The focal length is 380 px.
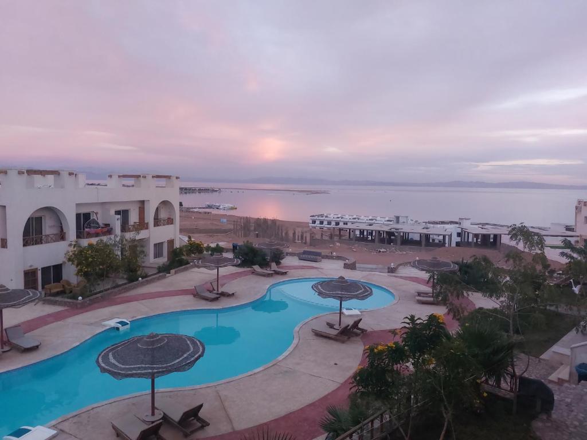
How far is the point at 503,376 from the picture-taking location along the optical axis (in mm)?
6695

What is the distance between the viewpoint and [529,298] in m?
8.48

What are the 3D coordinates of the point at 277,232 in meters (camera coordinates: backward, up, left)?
(-46.19, -1.56, 1.97)

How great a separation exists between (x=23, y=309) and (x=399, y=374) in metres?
15.1

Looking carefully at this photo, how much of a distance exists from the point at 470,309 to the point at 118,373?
44.1ft

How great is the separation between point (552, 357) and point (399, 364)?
6.91 meters

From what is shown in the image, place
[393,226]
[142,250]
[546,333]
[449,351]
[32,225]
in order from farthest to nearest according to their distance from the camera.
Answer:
[393,226], [142,250], [32,225], [546,333], [449,351]

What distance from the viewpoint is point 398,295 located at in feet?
59.5

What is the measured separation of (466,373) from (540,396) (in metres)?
2.85

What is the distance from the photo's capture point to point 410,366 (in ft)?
29.7

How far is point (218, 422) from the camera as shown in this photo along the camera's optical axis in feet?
25.7

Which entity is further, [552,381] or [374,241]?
[374,241]

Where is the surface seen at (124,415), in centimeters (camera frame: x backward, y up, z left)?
(-787, -401, 347)

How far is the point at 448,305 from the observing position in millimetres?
10320

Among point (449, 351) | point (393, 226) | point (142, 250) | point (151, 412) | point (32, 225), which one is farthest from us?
point (393, 226)

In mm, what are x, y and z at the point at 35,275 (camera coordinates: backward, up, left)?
(-17516, -2530, 11811)

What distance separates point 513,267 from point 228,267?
17.1 m

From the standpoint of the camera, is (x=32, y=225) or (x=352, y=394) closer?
(x=352, y=394)

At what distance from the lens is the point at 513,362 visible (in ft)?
21.7

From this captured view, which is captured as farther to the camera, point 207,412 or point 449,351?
point 207,412

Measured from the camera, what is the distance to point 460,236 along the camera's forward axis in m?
45.6

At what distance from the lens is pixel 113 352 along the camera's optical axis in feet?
23.6

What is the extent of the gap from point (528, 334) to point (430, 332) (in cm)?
822
